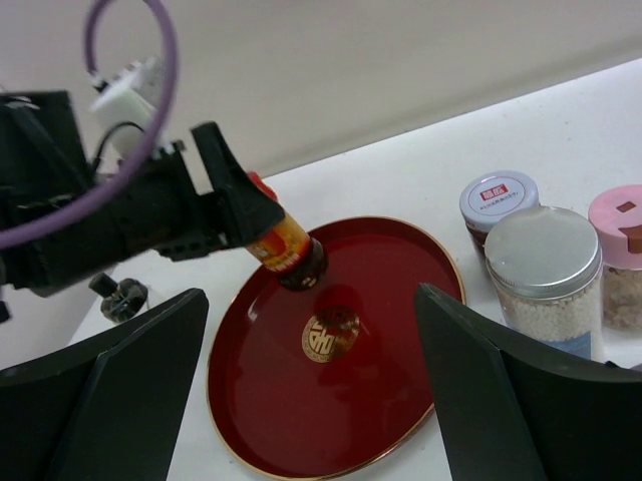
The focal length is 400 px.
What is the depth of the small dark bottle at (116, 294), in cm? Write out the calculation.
Physical size ≈ 5.2 cm
Edge pixels: (102, 302), (139, 283)
Apparent size = √((139 - 102)² + (302 - 283)²) = 42 px
Depth = focal length × physical size / apparent size = 400 × 5.2 / 42 = 49.5 cm
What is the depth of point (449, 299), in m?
0.123
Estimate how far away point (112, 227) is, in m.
0.255
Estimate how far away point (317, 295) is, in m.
0.480
